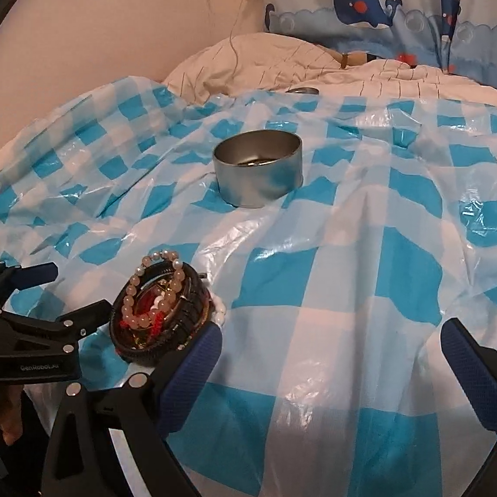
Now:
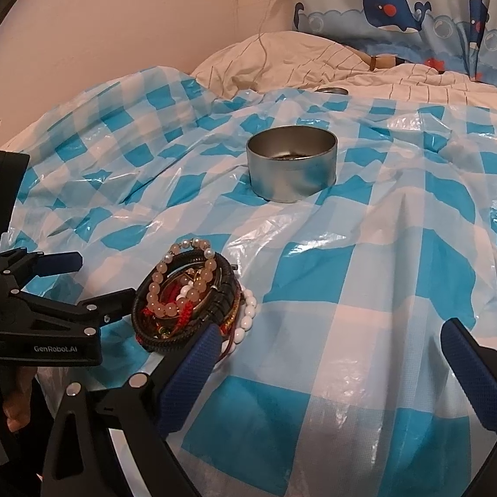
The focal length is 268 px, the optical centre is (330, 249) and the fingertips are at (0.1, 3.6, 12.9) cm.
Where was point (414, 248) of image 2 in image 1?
[375, 248]
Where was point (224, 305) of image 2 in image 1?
[192, 314]
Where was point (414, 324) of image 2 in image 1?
[374, 324]
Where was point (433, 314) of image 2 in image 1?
[395, 313]
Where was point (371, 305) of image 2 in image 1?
[334, 306]
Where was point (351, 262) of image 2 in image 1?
[314, 264]
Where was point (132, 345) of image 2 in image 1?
[112, 357]
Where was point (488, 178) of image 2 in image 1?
[456, 171]
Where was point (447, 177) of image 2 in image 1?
[413, 173]
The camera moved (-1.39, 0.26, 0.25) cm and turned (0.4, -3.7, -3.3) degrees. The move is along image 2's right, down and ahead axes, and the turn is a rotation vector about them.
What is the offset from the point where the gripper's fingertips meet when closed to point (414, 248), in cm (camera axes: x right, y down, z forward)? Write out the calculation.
Same point in image 1: (375, 248)
Lens distortion: too large to triangulate
Depth by eye ≈ 16.0 cm
Right of the camera ≈ 5.2 cm
Down from the camera ≈ 0.0 cm
From the fingertips = (right, down, depth) - fingertips = (5.2, 0.0, 16.0) - (0.1, 3.6, 12.9) = (5.1, -3.6, 3.1) cm
Between the fingers? no
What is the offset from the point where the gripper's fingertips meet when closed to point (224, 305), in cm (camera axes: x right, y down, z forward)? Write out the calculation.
Same point in image 1: (192, 314)
Lens distortion: too large to triangulate
Depth by eye ≈ 14.9 cm
Right of the camera ≈ -6.4 cm
Down from the camera ≈ 3.4 cm
From the fingertips = (right, down, depth) - fingertips = (-6.4, 3.4, 14.9) - (0.1, 3.6, 12.9) = (-6.5, -0.2, 2.0) cm
Between the fingers? no
